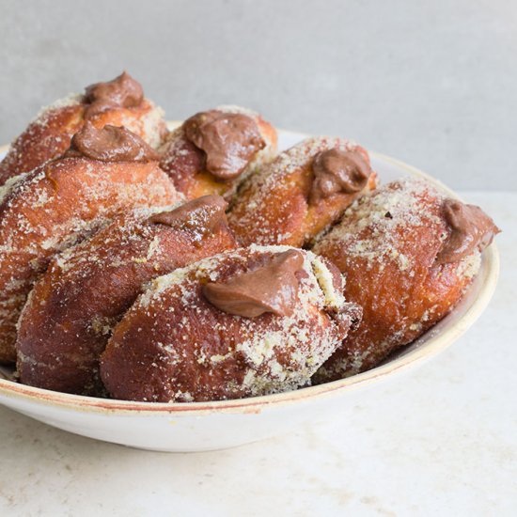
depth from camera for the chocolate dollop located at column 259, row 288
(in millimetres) approx. 409 mm
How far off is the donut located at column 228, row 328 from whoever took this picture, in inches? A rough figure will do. approx. 16 in
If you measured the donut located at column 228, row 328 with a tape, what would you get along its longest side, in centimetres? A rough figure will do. approx. 9 cm
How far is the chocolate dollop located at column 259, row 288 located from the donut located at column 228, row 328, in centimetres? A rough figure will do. approx. 2 cm
